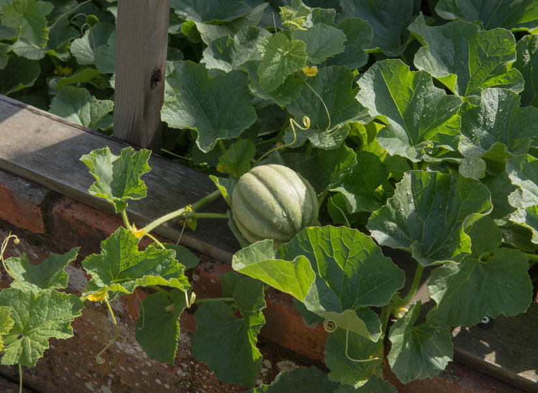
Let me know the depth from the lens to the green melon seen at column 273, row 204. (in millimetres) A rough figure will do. 1154 mm
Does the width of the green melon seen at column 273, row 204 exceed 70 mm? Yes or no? Yes
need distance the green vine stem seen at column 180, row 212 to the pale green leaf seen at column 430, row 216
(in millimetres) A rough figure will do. 366 mm
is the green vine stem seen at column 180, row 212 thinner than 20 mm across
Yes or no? Yes
